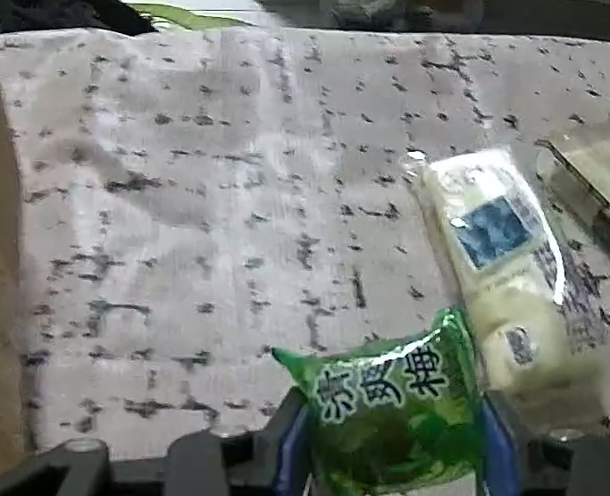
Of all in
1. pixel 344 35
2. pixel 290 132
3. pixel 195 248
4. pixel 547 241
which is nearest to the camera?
pixel 547 241

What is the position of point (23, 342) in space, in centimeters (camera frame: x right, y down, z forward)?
(-10.4, 3.4, 22.8)

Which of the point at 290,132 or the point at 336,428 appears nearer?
the point at 336,428

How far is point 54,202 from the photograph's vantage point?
27.6 centimetres

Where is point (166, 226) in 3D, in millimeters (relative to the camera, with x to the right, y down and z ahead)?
(-57, -9, 272)

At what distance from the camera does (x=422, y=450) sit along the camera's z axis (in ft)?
0.439

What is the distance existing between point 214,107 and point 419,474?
0.764 ft

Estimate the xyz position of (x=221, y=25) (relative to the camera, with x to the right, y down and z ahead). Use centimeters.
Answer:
(-16.8, -42.0, 121.7)

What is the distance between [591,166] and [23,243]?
0.253 m

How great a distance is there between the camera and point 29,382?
21.6cm

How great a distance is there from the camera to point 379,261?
0.872 feet

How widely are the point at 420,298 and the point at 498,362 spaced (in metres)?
0.045

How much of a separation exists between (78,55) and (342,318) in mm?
211

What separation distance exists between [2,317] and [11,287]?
0.019 metres

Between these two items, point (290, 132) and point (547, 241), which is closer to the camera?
point (547, 241)

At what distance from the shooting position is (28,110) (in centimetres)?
31.5

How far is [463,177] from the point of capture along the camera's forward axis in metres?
0.275

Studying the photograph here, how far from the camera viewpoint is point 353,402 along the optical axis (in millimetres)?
138

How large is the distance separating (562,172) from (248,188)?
14.6 centimetres

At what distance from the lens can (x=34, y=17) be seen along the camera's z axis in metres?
0.859

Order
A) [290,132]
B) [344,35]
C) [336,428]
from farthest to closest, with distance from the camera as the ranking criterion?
1. [344,35]
2. [290,132]
3. [336,428]

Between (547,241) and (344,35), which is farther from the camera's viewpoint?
(344,35)

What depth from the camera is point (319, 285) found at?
0.256m
